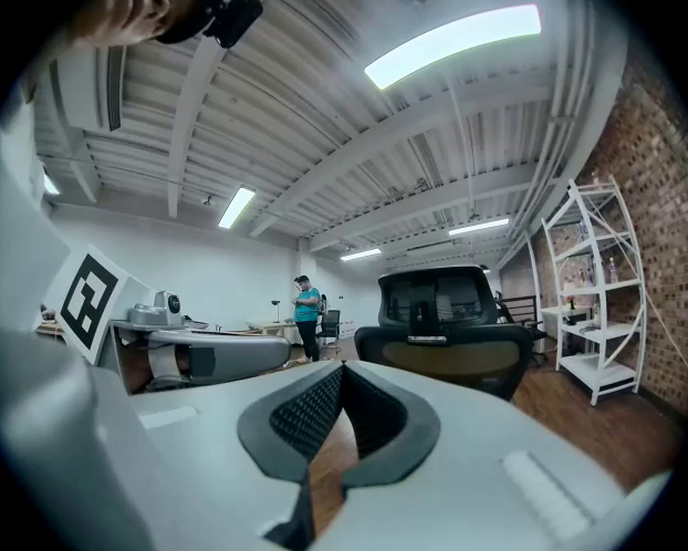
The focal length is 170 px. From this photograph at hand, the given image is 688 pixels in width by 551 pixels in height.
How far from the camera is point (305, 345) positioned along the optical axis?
2983mm

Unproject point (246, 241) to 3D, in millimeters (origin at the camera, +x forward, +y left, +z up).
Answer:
(3379, 2175, 750)

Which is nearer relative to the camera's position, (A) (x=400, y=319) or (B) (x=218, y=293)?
(A) (x=400, y=319)

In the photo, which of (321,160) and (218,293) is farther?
(218,293)

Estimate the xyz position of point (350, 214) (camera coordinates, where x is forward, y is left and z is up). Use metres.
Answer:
(3.479, -0.130, 1.325)

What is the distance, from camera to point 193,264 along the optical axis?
2508mm

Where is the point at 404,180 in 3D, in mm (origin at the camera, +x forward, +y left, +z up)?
(2458, -992, 1565)

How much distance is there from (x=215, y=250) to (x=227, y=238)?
365 millimetres

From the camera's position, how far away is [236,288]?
314.3 cm

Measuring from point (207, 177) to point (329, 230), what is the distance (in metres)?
2.805

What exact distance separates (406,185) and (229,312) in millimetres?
4123

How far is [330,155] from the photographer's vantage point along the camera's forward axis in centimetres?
191.9

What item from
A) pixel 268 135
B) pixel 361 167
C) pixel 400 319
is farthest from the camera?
pixel 361 167

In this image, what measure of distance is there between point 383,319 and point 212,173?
2.991 meters

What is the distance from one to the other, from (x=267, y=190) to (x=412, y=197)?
8.478 feet

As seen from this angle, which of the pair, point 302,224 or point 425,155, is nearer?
point 425,155

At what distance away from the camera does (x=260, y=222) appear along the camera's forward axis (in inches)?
123.33

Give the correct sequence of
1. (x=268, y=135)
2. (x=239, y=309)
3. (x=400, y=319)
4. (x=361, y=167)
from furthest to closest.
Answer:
(x=239, y=309) > (x=361, y=167) > (x=268, y=135) > (x=400, y=319)

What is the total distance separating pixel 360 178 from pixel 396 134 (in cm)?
113.0

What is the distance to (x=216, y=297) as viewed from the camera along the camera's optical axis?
2812 mm

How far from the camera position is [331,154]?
75.01 inches

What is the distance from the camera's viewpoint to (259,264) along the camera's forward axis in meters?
3.589

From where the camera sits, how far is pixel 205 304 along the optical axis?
8.650 feet
